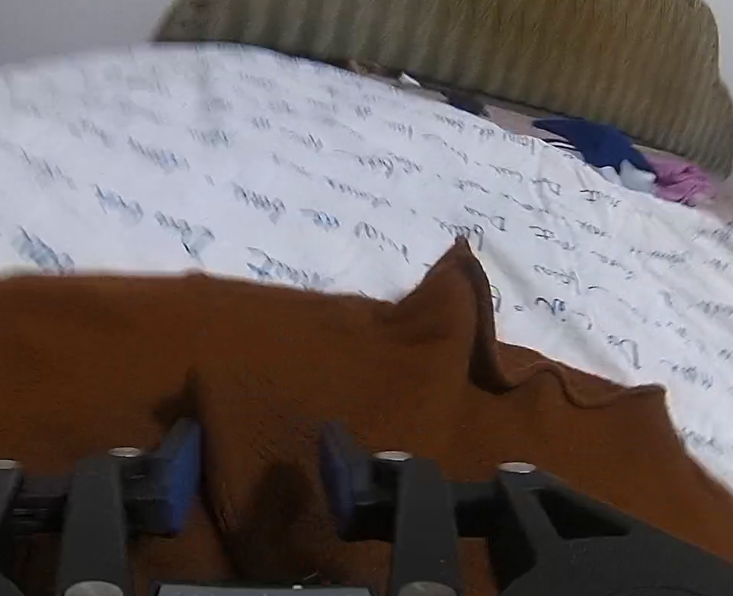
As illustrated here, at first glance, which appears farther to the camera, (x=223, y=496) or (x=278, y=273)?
(x=278, y=273)

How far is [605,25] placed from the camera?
1.380 metres

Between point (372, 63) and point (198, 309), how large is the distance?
1.124 metres

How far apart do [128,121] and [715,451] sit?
0.446m

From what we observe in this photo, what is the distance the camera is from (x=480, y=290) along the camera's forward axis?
0.258m

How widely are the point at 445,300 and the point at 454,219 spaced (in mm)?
173

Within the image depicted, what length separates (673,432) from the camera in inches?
9.94

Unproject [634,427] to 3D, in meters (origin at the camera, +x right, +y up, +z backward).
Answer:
(0.134, -0.062, -0.253)

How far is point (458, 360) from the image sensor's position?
23.3 centimetres

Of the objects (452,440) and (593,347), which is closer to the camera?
(452,440)

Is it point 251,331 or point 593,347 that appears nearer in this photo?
point 251,331

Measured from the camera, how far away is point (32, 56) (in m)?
0.956

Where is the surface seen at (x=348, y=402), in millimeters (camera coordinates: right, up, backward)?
(-6, -38, -204)

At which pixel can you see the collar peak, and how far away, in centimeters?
[453, 291], 25.5 centimeters

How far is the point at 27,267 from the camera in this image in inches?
8.91

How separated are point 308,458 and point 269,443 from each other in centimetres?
1.2

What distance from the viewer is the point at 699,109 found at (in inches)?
67.52

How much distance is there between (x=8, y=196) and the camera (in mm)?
261
